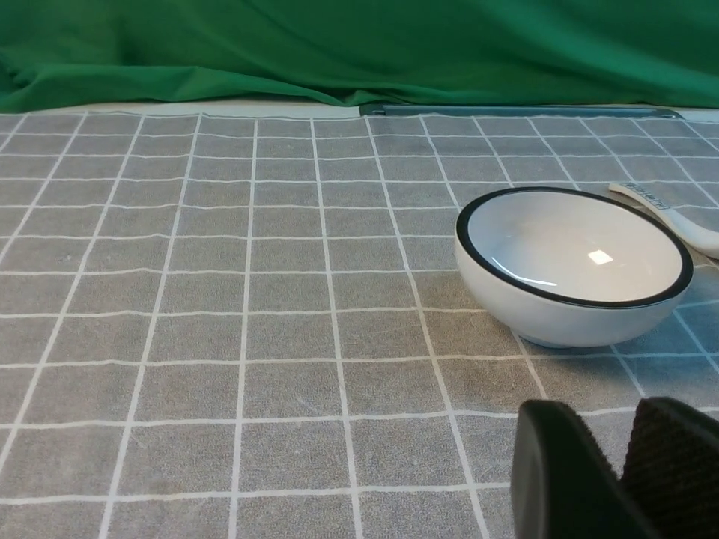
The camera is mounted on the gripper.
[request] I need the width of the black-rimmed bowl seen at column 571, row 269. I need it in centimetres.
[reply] 11.0 cm.
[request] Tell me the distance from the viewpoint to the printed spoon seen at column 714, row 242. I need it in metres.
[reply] 0.423 m.
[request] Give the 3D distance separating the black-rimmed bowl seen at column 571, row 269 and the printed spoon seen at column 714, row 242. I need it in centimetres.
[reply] 12.5 cm.
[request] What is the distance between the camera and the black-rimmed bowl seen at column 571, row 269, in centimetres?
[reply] 36.4 cm.
